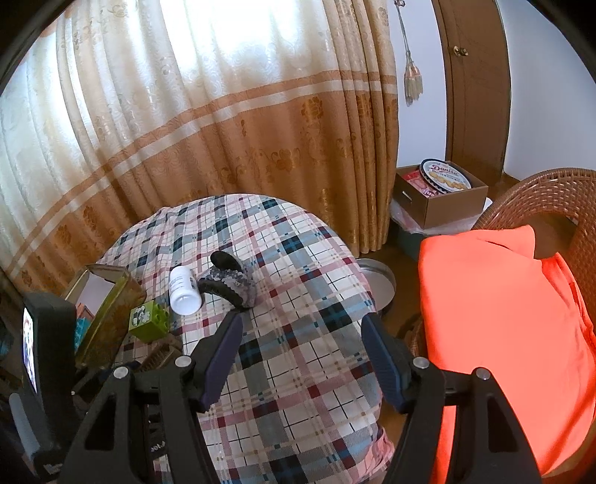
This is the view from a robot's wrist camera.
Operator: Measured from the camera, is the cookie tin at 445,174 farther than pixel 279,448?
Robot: Yes
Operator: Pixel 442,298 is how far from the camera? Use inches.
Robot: 11.9 inches
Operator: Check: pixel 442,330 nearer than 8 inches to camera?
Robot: No
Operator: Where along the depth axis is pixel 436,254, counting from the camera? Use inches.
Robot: 13.5 inches
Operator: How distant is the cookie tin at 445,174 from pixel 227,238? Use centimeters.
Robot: 92.4 centimeters
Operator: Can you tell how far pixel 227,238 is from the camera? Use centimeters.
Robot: 31.4 centimeters
